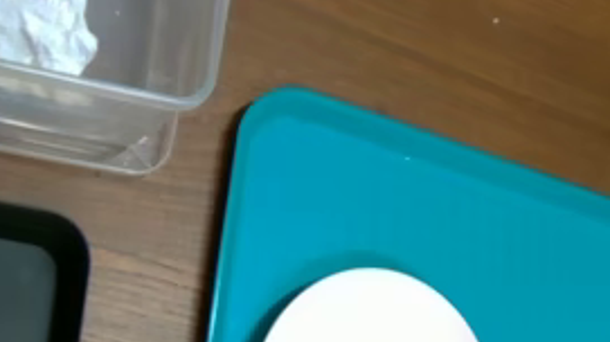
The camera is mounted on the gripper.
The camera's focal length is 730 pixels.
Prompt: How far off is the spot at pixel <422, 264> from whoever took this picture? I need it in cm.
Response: Approx. 52.7 centimeters.

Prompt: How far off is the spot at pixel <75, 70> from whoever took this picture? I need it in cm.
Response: Approx. 39.6 centimeters.

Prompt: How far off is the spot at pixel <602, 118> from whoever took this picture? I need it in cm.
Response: Approx. 67.1 centimeters.

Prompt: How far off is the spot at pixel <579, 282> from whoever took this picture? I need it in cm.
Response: Approx. 59.6 centimeters.

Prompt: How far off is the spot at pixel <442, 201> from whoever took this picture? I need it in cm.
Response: Approx. 55.3 centimeters.

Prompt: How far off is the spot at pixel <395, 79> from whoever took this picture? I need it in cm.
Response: Approx. 56.9 centimeters.

